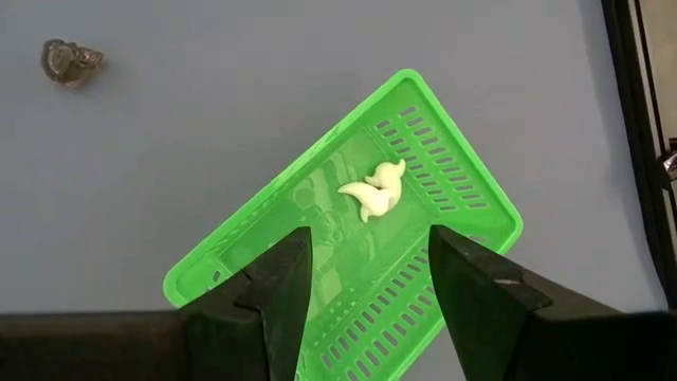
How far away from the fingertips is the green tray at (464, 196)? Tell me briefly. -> The green tray at (464, 196) sits 11 centimeters from the gripper's fingertips.
